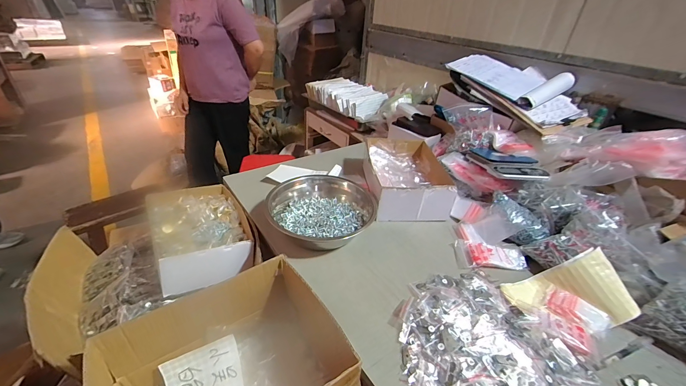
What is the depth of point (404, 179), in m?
0.794
